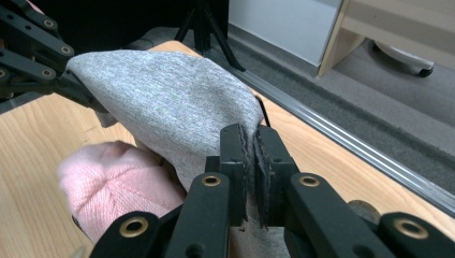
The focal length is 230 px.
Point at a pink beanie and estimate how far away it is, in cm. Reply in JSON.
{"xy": [116, 183], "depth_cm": 13.3}
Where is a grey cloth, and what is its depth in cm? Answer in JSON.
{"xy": [170, 94], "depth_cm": 12.2}
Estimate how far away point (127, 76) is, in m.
0.13
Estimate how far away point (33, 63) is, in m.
0.15
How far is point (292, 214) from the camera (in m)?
0.07
